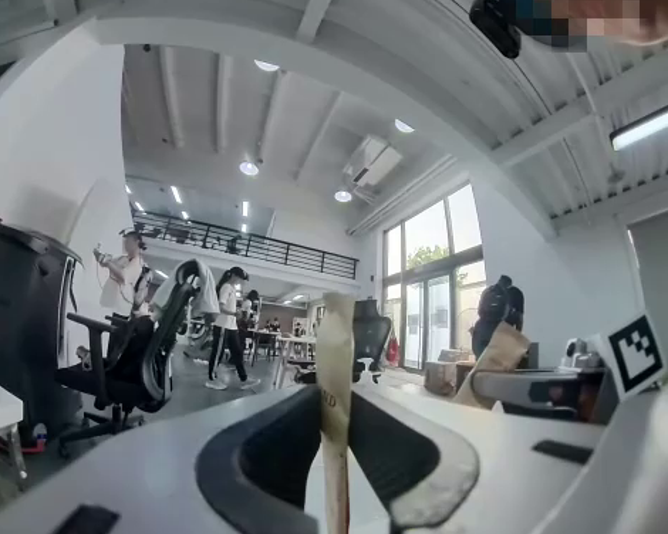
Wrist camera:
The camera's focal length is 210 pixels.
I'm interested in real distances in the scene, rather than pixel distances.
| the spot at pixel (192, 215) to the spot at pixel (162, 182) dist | 1.59 m |
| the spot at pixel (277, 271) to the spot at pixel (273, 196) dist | 2.47 m |
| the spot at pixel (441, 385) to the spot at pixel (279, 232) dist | 5.74 m |
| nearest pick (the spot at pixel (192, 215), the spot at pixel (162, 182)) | the spot at pixel (162, 182) |
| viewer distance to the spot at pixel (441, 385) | 3.03 m |
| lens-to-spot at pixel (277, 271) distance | 5.89 m |
